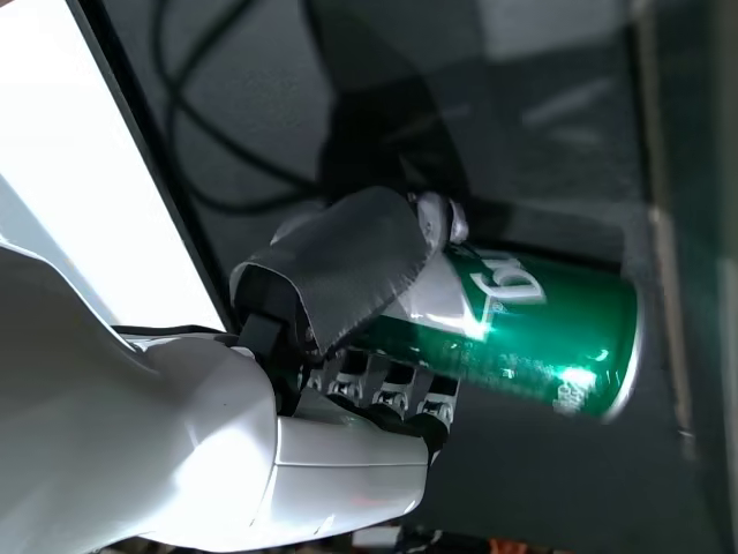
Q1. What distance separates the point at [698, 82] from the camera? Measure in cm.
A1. 12.5 cm

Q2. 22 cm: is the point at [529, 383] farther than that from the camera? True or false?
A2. False

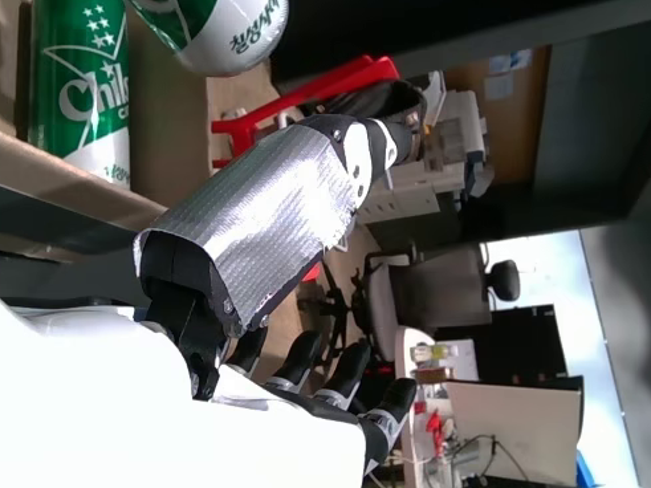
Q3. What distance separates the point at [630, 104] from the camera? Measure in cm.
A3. 373.1 cm

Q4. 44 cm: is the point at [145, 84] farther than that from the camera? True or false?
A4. False

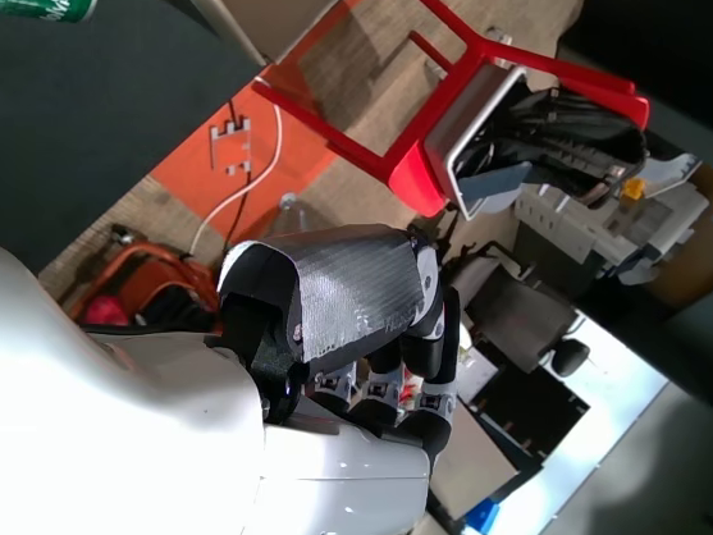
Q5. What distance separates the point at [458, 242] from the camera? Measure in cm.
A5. 330.2 cm

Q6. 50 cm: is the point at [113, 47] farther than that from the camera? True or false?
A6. False

